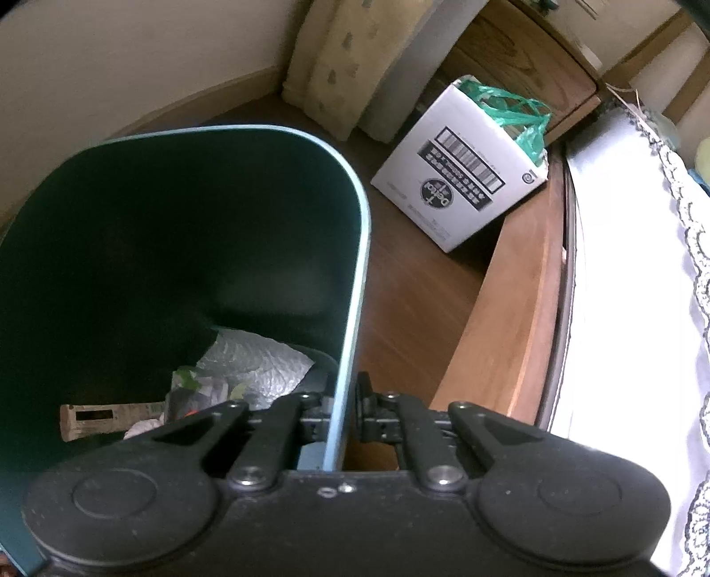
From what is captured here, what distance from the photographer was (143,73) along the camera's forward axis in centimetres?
28.7

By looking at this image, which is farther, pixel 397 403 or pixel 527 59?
pixel 527 59

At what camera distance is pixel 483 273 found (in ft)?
2.173

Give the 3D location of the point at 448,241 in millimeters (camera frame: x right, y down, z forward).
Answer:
(186, -112, 607)

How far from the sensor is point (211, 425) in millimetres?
75

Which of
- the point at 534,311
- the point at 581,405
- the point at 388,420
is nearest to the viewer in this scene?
the point at 388,420

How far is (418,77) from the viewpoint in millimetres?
504

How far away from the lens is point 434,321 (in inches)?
21.62

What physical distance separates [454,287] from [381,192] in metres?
0.230

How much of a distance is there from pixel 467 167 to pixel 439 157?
0.051 meters

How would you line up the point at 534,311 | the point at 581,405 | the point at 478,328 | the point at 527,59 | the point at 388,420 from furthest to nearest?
1. the point at 527,59
2. the point at 478,328
3. the point at 534,311
4. the point at 581,405
5. the point at 388,420

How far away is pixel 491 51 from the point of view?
43.4 cm

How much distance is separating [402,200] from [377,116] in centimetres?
19.2

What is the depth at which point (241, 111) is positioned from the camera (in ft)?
1.741

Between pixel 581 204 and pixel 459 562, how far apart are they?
52.1 cm

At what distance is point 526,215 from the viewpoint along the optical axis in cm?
45.1

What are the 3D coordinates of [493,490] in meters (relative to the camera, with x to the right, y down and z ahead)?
(0.026, 0.035, 0.048)

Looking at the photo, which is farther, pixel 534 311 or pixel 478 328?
pixel 478 328

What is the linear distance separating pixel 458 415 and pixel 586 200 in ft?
1.571

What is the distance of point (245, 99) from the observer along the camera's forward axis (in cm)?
52.8

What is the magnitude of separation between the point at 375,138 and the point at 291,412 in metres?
0.679

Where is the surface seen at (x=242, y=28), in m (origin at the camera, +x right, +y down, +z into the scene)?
(-0.173, -0.425, 0.358)

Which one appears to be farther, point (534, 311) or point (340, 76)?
point (340, 76)
